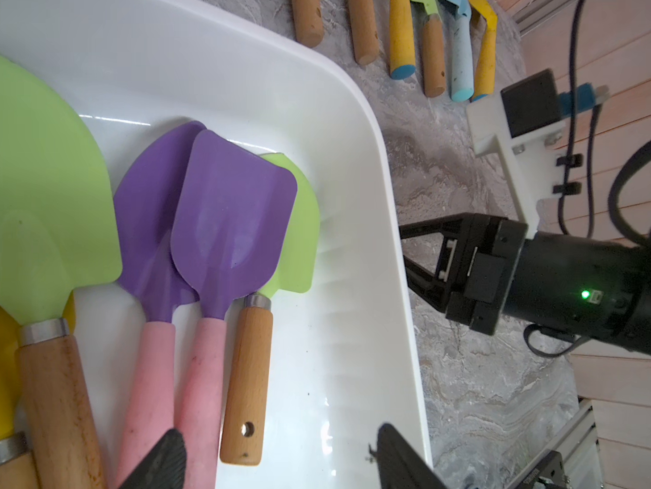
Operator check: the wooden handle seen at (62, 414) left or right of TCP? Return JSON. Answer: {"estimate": "left"}
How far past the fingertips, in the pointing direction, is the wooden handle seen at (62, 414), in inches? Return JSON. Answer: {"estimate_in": 0.9}
